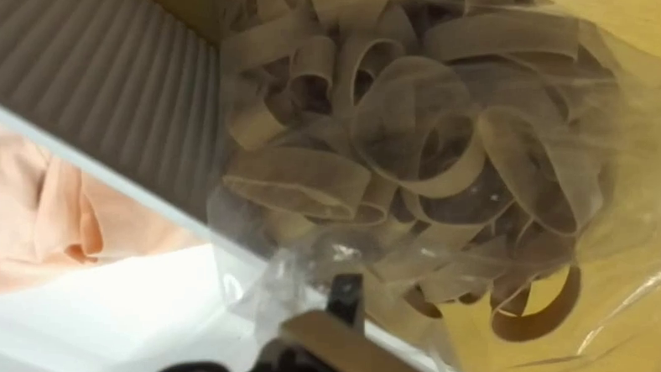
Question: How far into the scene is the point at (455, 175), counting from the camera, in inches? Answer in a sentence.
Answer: The point at (455, 175) lies at roughly 6.6 inches from the camera.

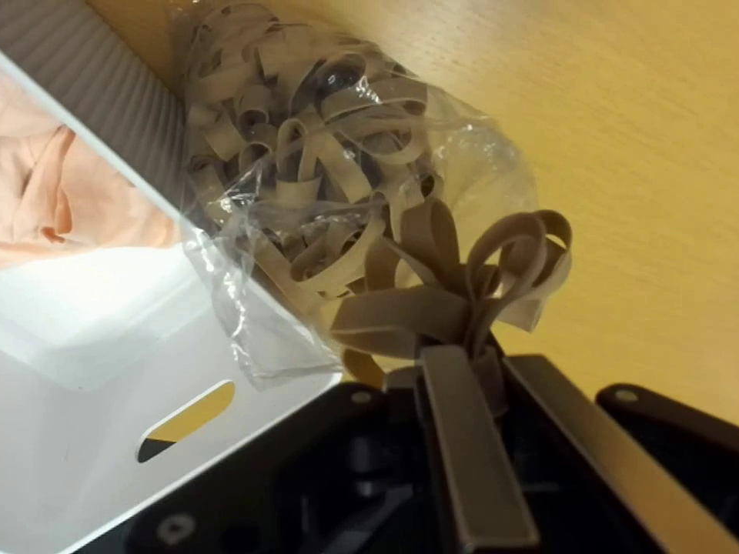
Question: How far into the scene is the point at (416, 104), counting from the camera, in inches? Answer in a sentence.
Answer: The point at (416, 104) lies at roughly 9.6 inches from the camera.

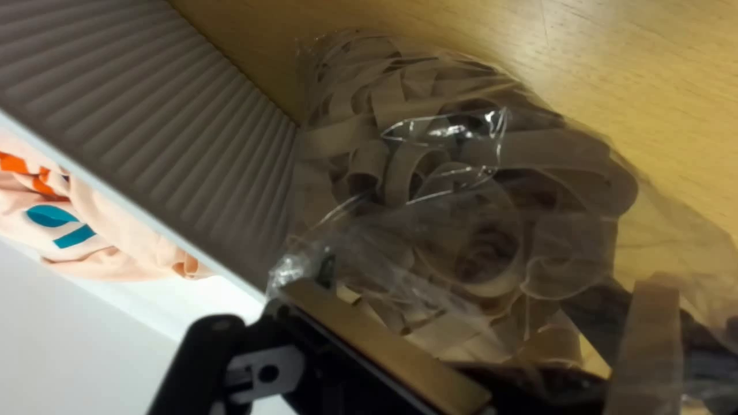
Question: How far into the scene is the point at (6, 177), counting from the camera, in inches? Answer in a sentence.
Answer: The point at (6, 177) lies at roughly 11.1 inches from the camera.

